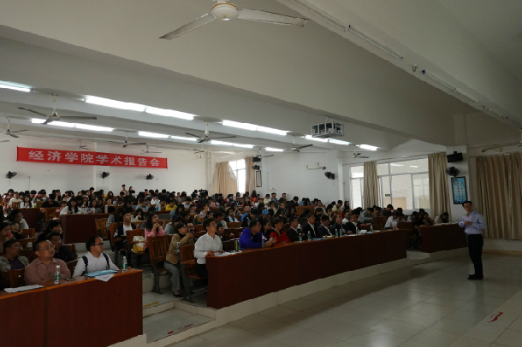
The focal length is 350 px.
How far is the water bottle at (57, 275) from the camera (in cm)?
376.4
